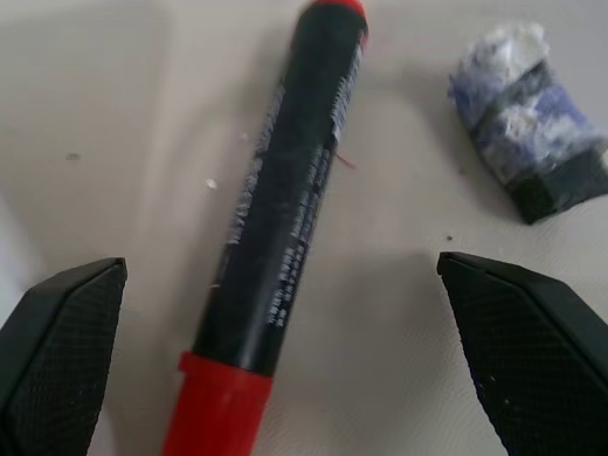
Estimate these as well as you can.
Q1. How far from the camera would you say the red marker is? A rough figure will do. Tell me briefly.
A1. About 96 mm from the camera.

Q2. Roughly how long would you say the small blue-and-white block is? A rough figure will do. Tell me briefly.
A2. Somewhere around 42 mm.

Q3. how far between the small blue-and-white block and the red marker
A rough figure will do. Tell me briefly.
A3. My estimate is 56 mm.

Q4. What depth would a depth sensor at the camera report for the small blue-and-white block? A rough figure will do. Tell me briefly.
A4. About 98 mm from the camera.

